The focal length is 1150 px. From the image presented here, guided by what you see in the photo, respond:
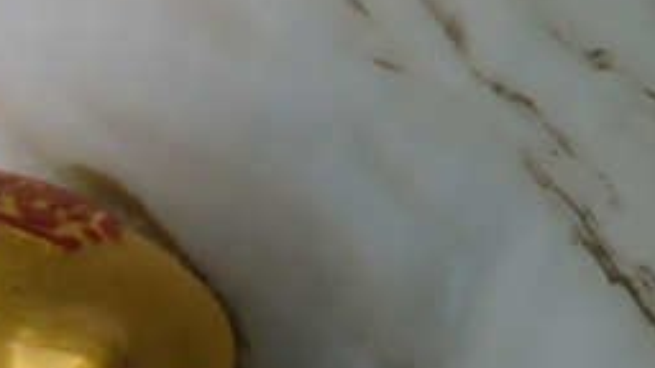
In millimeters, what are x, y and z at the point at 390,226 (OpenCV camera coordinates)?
(23, 16, 429)

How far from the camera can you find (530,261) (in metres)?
0.419

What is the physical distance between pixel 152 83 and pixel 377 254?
0.105 m

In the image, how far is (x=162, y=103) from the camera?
441mm

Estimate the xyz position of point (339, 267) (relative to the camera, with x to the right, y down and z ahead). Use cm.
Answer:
(0.4, 3.1, 43.4)

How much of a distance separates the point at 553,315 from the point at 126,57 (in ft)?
0.605

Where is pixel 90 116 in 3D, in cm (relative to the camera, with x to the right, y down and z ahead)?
(-8.6, -2.5, 44.7)

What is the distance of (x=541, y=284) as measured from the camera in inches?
16.51

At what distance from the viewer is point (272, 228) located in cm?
43.8

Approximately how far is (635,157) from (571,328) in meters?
0.067

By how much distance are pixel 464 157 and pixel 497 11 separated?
0.179 ft

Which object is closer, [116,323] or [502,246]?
[116,323]

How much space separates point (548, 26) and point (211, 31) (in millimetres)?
124

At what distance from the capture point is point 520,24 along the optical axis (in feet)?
1.353

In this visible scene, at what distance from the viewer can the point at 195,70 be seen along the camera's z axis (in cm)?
43.8

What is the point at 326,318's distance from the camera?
1.432ft

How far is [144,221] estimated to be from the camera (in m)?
0.447

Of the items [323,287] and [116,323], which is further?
[323,287]

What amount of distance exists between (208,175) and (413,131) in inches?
3.07

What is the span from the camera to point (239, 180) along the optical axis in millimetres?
438

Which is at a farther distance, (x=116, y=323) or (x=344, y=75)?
(x=344, y=75)
